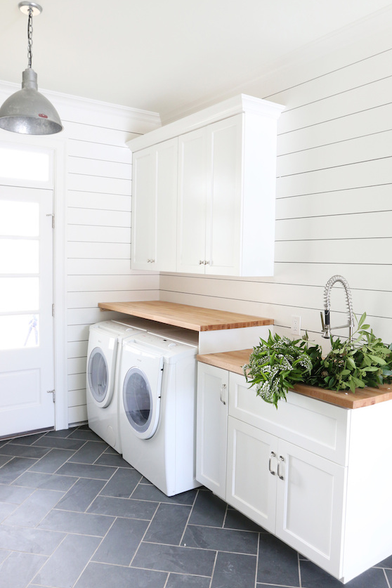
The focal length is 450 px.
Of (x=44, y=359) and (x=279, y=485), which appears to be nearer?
(x=279, y=485)

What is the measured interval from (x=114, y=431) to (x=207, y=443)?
0.92 metres

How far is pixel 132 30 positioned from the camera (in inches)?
97.1

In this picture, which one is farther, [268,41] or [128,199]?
[128,199]

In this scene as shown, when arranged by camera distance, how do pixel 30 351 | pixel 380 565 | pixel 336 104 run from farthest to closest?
pixel 30 351
pixel 336 104
pixel 380 565

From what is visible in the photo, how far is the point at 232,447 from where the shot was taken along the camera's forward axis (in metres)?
2.45

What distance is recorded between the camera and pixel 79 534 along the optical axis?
2.31 m

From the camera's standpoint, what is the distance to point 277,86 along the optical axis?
9.46 ft

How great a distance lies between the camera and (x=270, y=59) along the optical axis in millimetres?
2782

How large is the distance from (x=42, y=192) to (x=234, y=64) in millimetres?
1714

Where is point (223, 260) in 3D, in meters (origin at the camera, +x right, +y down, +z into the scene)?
(0.17, -0.22, 2.87)

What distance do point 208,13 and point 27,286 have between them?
90.3 inches

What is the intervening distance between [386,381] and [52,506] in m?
1.94

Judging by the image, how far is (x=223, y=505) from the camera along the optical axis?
262 cm

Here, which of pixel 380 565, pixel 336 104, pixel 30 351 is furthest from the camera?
pixel 30 351

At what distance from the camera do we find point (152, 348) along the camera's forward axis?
2.81 metres

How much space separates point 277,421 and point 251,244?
1.11 m

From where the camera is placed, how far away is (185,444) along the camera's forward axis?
271cm

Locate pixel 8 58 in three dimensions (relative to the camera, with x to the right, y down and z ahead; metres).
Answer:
(-1.20, -1.50, 2.86)

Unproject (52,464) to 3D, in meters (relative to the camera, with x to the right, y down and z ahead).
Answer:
(-0.98, 1.16, 3.08)

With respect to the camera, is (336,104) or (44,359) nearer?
(336,104)

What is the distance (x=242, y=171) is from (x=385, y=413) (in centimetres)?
156

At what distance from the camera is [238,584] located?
6.47ft
